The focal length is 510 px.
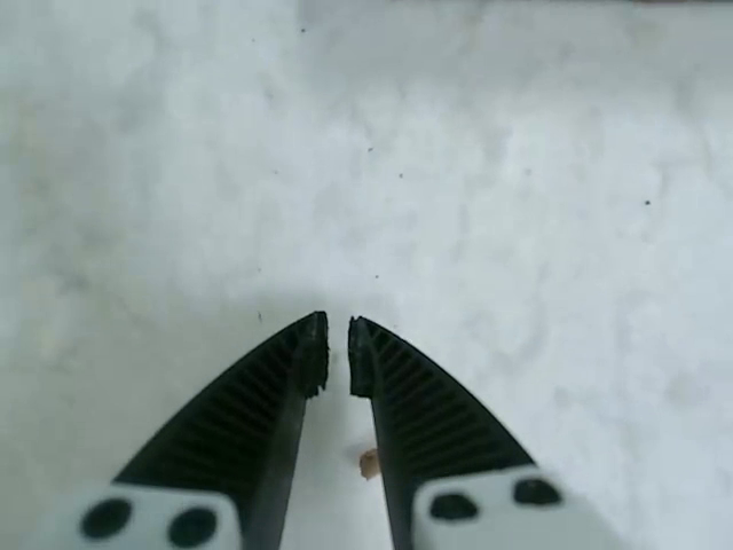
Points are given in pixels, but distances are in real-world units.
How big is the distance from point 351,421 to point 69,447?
0.073 meters

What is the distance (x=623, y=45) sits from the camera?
13.8 cm

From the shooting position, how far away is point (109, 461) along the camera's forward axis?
133 mm

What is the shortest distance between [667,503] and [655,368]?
0.032 meters

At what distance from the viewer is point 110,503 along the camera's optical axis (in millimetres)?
77

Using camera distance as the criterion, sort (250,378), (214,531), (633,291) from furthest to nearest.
(633,291)
(250,378)
(214,531)

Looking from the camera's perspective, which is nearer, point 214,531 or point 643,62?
point 214,531

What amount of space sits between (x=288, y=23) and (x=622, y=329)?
120mm

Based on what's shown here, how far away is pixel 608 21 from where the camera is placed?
13.9cm

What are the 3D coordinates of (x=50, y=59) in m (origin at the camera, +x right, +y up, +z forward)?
(-0.092, 0.061, 0.146)

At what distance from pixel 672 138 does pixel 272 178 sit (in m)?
0.105

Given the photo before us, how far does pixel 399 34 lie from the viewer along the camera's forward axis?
0.463 feet

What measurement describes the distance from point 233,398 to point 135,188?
0.233ft

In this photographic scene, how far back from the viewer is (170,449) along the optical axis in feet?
0.299

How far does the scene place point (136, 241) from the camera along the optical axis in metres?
0.139

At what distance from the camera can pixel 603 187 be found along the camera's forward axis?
13.3 centimetres

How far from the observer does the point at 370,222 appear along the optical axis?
5.35 inches

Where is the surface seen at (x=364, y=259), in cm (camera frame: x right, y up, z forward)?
(-0.3, 0.4, 13.5)

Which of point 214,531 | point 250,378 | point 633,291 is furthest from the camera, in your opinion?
point 633,291

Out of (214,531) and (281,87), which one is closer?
(214,531)

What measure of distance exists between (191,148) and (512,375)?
0.340 ft

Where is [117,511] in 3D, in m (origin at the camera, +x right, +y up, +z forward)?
(-0.038, -0.035, 0.076)
